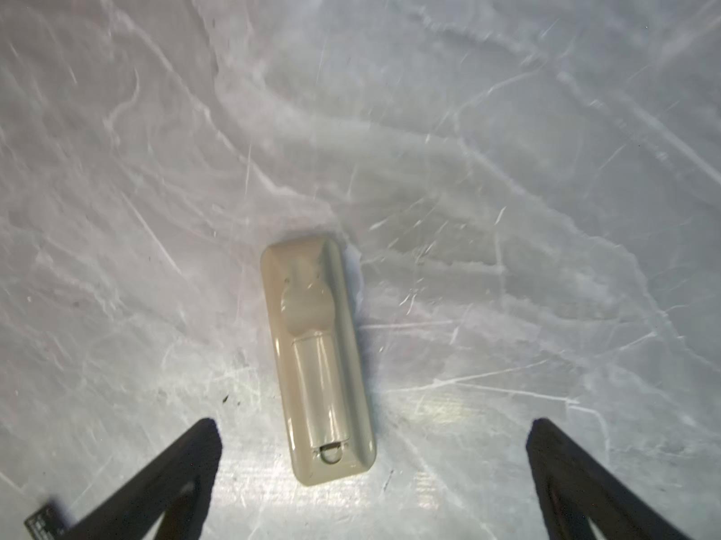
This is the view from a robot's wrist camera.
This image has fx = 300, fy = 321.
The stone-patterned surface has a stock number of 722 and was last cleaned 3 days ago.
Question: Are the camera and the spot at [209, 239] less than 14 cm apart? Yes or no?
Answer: No

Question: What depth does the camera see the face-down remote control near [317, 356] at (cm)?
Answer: 17.7 cm

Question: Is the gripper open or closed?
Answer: The gripper is open.

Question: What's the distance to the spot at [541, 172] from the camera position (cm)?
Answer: 20.6 cm

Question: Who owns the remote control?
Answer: I can't tell from the photo who owns it.

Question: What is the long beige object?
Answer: It's a remote control lying face down.

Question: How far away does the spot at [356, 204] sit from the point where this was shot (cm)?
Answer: 20.4 cm

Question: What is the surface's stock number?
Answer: The surface's stock number is 722.

